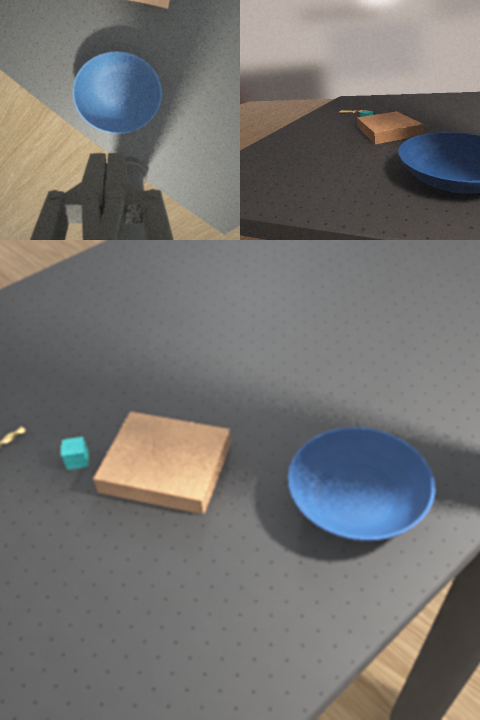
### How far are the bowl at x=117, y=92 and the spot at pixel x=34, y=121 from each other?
1.070 m

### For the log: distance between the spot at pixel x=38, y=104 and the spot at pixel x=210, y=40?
1.126 m

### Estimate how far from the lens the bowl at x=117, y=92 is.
0.439 m

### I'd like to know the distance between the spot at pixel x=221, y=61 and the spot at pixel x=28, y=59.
0.357 m

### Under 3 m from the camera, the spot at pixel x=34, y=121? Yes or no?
yes

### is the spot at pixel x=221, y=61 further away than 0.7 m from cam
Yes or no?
no

